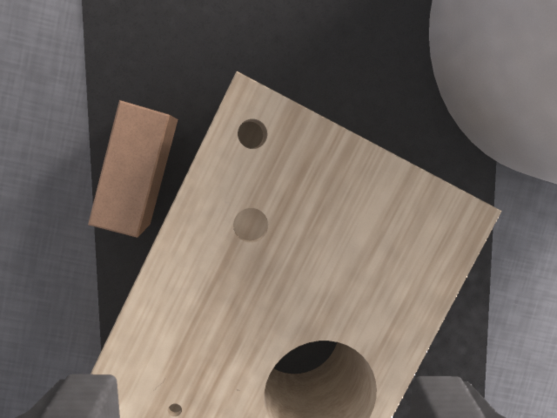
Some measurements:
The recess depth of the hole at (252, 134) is 2.1 cm.
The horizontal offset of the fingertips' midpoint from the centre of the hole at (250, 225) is 2.5 cm.
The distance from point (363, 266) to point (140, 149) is 10.7 cm.
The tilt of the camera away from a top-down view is 10°.
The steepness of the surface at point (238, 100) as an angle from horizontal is 0°.
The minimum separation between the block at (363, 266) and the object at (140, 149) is 0.9 cm.
